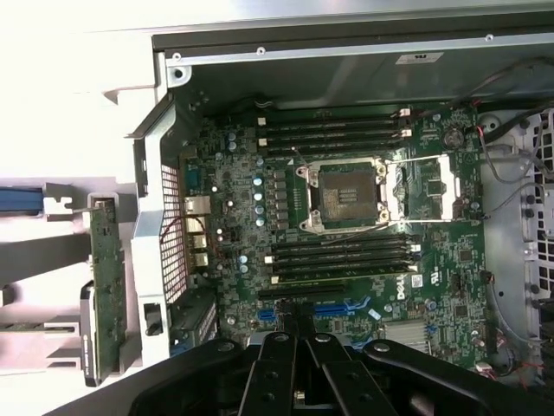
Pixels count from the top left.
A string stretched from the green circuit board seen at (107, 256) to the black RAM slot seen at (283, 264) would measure 166 millimeters.
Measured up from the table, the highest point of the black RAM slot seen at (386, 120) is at 24 millimeters.
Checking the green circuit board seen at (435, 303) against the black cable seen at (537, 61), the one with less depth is the black cable.
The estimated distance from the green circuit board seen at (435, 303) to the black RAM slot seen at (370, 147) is 176 millimeters.
